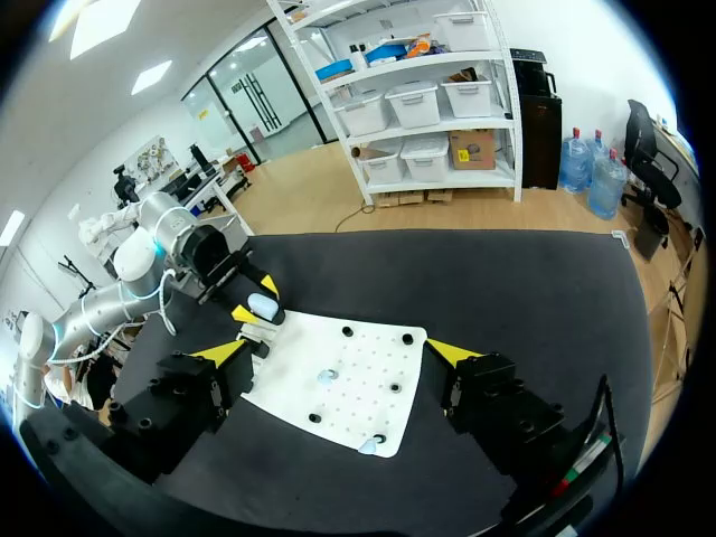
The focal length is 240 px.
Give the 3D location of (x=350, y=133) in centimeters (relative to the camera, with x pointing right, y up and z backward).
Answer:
(4.2, 84.1, -140.0)

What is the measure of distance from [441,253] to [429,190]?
1.509 m

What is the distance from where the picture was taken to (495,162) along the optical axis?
4.199 ft

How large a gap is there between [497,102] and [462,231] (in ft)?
5.383

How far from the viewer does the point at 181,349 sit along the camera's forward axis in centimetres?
41.4

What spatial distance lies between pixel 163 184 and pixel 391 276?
473.5 cm

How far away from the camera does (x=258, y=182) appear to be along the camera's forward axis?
11.104ft

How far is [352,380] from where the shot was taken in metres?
0.255

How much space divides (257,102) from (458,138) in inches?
135.89

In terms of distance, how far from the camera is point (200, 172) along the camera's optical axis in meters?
2.957

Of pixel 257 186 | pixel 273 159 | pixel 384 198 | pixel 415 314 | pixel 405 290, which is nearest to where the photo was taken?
pixel 415 314

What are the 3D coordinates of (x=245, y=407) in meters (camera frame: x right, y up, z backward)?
(-0.144, -0.214, -0.275)

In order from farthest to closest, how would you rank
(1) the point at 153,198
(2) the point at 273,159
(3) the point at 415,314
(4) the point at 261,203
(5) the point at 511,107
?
(2) the point at 273,159
(4) the point at 261,203
(5) the point at 511,107
(1) the point at 153,198
(3) the point at 415,314

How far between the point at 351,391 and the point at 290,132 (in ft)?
13.407

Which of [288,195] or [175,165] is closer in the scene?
[288,195]

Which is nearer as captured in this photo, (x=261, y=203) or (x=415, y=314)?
(x=415, y=314)

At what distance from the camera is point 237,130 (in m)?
3.686

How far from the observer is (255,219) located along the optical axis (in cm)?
250.6

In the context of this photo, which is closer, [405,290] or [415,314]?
[415,314]

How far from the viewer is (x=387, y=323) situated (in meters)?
0.297

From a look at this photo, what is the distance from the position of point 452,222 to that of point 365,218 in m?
0.650

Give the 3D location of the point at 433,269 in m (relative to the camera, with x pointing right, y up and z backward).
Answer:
(0.129, -0.011, -0.327)

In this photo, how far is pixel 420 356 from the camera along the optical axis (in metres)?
0.245
